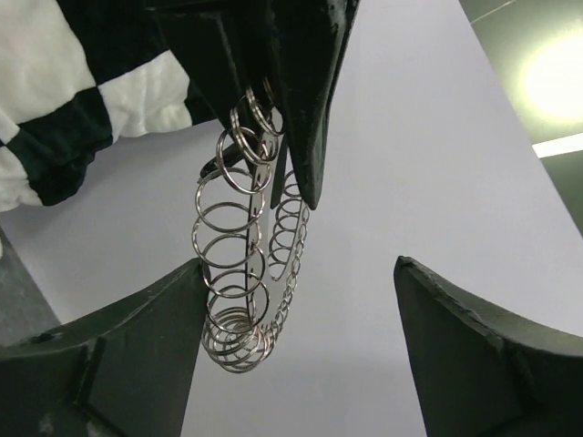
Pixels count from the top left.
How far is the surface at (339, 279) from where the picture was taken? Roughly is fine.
0.74 m

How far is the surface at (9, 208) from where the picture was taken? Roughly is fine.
0.51 m

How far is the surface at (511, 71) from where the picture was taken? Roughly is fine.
2.33 m

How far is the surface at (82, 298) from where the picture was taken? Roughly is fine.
0.69 m

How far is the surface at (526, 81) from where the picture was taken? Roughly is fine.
2.28 m

